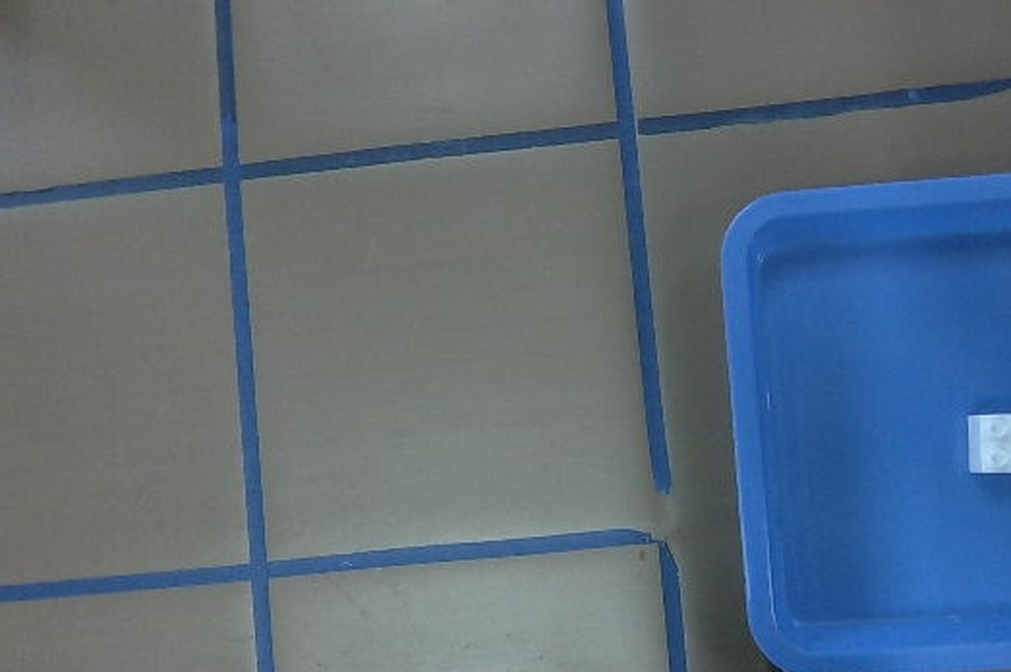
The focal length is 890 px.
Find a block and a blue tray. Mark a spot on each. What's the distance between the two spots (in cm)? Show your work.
Block: pixel (1006, 441), depth ≈ 48.8 cm
Blue tray: pixel (897, 309), depth ≈ 51.4 cm
Offset across the image ≈ 9.0 cm
Depth offset = 51.4 - 48.8 = 2.6 cm
Distance = √(offset across the image² + depth offset²) = √(9.0² + 2.6²) = 9.4 cm
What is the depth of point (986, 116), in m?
0.518
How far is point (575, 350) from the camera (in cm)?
52.4
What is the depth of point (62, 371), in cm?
54.1
